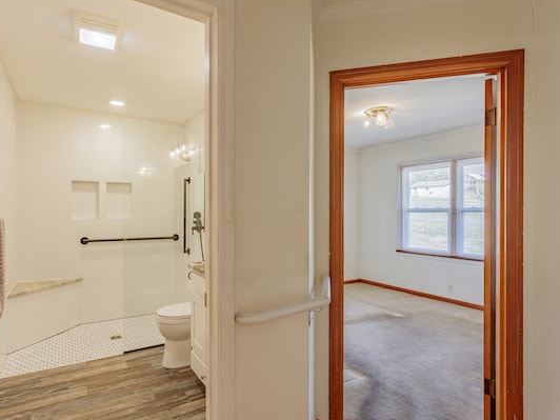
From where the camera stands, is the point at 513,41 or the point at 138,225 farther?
the point at 138,225

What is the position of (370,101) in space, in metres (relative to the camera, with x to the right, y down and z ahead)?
(0.95, -1.15, 3.36)

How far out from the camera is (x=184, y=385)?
222 cm

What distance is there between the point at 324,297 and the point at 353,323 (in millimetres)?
2605

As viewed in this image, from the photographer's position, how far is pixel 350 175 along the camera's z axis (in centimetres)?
575

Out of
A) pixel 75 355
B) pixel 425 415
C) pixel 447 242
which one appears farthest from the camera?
pixel 447 242

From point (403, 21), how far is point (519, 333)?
1.71 metres

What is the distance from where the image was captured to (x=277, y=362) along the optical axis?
1.22 m

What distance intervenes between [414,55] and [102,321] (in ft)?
12.8

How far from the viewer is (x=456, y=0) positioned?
1.66 metres

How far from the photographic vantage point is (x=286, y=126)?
1.26 m

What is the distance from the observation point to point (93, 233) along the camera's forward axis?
11.5 ft

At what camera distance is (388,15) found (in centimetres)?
173

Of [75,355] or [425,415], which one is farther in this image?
[75,355]

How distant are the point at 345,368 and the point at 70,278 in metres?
3.07

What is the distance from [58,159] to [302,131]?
3.27 metres

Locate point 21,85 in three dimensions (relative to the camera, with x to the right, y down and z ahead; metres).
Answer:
(-2.41, -1.16, 2.73)

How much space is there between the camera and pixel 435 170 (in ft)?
16.2

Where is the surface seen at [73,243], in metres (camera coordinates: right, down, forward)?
(-2.37, 0.39, 3.37)

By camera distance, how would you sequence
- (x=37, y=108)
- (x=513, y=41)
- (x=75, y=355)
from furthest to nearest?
(x=37, y=108)
(x=75, y=355)
(x=513, y=41)

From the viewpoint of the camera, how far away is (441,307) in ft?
14.5

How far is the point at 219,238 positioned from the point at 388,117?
336 centimetres

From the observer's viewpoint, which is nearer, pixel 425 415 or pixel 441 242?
pixel 425 415
